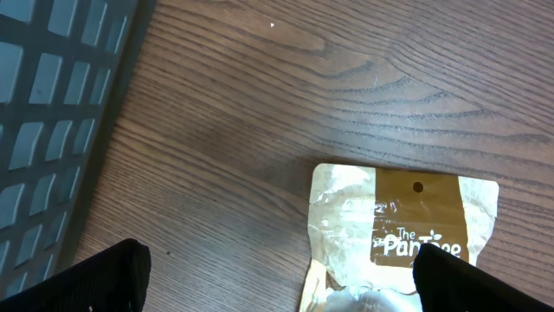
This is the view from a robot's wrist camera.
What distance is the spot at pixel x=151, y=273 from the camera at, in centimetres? 26
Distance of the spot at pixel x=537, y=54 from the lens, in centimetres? 21
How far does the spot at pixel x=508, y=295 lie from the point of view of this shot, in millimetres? 61
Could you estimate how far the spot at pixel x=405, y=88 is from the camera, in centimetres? 22
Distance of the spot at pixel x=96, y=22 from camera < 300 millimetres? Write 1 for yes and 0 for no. 1
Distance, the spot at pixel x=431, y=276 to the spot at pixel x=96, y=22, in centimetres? 20
